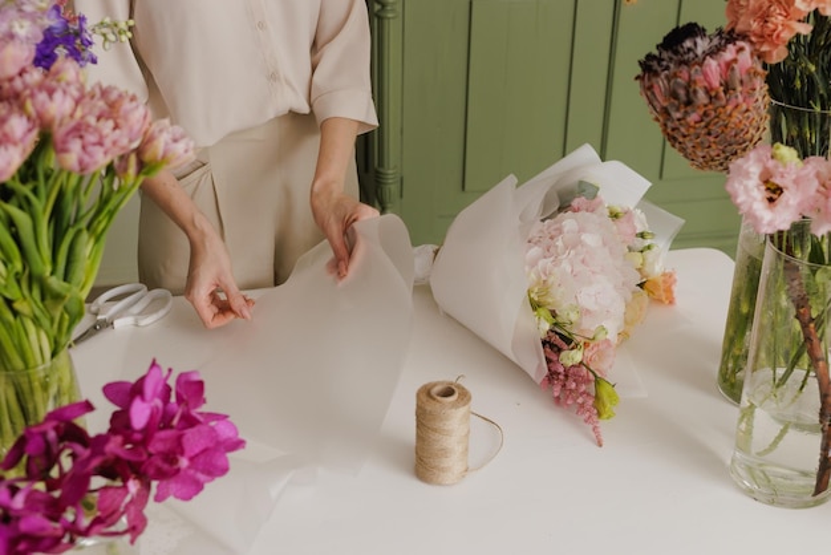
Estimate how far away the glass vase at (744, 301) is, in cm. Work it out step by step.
Edge pixels: (753, 229), (727, 398)
Actual size across the line of sight ≈ 21.9 cm
Apparent size = √((753 - 727)² + (398 - 229)²) = 171 px
Focal length ≈ 980 px
Depth = focal length · actual size / apparent size = 980 · 21.9 / 171 = 125.5 cm
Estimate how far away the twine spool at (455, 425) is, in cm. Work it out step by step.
Edge pixels: (449, 380), (449, 485)
Actual size across the line of sight ≈ 11.8 cm
Apparent size = 485 - 380 = 105 px
Depth = focal length · actual size / apparent size = 980 · 11.8 / 105 = 110.1 cm
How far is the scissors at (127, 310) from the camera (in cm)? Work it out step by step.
Edge pixels: (74, 337), (169, 310)
Actual size across the line of sight ≈ 14.3 cm
Apparent size = √((169 - 74)² + (337 - 310)²) = 99 px
Depth = focal length · actual size / apparent size = 980 · 14.3 / 99 = 141.6 cm
